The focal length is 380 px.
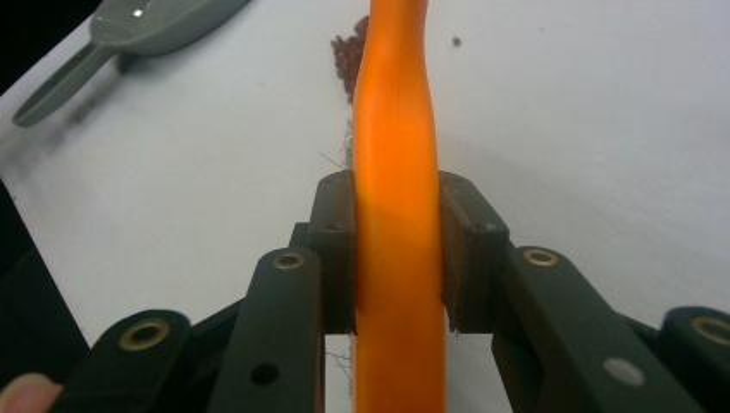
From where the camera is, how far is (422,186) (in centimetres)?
8.3

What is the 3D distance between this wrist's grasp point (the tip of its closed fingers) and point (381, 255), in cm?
2.7

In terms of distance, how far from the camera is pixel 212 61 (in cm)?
33.6

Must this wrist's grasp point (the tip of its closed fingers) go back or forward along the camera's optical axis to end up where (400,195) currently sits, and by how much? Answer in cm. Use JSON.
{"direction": "back", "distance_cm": 3.2}

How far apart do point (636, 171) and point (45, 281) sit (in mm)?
386

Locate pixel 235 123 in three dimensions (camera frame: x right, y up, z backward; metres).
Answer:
(-0.098, 0.063, -0.284)

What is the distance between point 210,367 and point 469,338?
127mm

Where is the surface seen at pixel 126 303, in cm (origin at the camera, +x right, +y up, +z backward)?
(-15.2, -6.3, -23.8)

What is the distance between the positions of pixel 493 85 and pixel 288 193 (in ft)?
0.456

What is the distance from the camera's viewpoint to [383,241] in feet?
0.282

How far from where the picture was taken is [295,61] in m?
0.293

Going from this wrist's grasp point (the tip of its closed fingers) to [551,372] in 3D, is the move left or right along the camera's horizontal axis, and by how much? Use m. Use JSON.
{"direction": "right", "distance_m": 0.018}

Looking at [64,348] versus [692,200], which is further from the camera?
[64,348]

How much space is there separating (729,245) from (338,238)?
0.164m

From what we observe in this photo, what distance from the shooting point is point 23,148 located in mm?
383

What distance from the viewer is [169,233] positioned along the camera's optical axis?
0.255 m

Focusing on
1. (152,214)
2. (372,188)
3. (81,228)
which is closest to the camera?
(372,188)

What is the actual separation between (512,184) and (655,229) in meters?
0.061

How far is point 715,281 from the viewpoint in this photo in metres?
0.142

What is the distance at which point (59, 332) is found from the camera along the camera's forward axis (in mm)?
249

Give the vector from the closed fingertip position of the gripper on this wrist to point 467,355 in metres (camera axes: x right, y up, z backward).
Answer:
(0.035, -0.057, -0.047)

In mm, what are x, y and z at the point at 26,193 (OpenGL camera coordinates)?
(-309, 12, -340)

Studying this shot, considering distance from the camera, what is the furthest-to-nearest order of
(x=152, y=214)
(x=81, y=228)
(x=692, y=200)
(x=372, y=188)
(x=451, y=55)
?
1. (x=81, y=228)
2. (x=152, y=214)
3. (x=451, y=55)
4. (x=692, y=200)
5. (x=372, y=188)

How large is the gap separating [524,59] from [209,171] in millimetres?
221

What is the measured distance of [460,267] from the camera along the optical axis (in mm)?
77

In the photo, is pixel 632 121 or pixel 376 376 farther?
pixel 632 121

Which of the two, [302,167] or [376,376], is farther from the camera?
[302,167]
